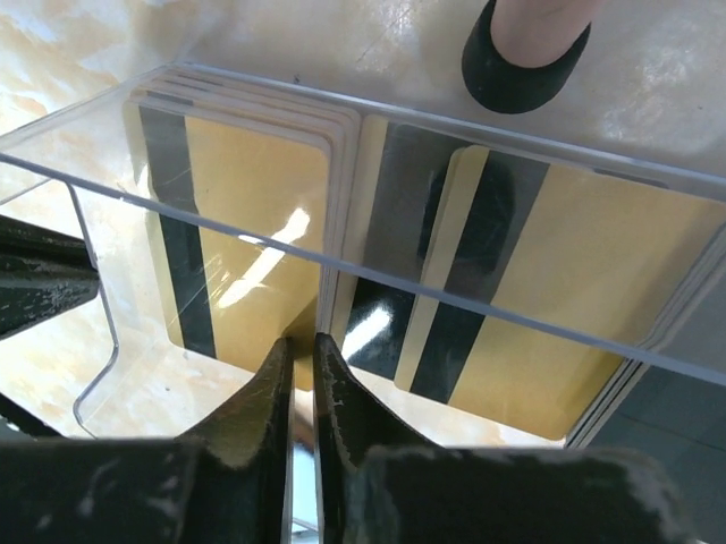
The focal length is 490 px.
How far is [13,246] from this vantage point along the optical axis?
99mm

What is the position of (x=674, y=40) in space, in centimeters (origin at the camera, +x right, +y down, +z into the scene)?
(5.9, -4.4, 9.8)

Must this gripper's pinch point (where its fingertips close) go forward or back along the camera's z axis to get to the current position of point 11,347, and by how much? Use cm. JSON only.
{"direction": "forward", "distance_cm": 11.5}

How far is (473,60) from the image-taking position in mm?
90

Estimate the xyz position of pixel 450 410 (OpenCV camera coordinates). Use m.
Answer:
(0.031, 0.050, 0.181)

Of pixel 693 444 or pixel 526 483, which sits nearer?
pixel 526 483

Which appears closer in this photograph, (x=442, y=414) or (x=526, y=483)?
(x=526, y=483)

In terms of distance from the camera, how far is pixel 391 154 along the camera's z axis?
119 mm

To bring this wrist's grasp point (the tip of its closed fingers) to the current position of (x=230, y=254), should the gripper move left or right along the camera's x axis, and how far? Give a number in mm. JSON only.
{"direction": "left", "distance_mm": 18}

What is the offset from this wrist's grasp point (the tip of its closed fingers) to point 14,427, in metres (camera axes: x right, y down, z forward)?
(-0.241, 0.094, 0.190)

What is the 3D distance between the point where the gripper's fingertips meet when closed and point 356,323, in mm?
17

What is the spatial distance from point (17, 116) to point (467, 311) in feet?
0.527

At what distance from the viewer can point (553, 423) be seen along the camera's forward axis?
15.2 centimetres

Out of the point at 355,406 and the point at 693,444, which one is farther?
the point at 693,444

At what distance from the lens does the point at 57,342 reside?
24.3cm

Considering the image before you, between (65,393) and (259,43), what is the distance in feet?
0.838

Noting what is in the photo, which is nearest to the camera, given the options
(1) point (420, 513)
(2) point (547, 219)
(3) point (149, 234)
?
(1) point (420, 513)

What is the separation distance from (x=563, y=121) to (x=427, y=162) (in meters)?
0.030

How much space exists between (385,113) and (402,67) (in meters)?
0.011

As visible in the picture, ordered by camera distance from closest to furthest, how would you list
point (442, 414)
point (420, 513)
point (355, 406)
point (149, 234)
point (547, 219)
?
1. point (420, 513)
2. point (355, 406)
3. point (547, 219)
4. point (149, 234)
5. point (442, 414)

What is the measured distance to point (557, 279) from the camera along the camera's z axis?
12.2 centimetres

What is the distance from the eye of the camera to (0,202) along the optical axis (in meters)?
0.090

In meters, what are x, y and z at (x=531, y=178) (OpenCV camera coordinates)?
(0.036, -0.020, 0.110)

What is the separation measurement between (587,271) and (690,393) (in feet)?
0.110

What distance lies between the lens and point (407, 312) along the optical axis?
14.4 centimetres

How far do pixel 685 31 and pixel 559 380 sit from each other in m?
0.087

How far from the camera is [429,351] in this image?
150mm
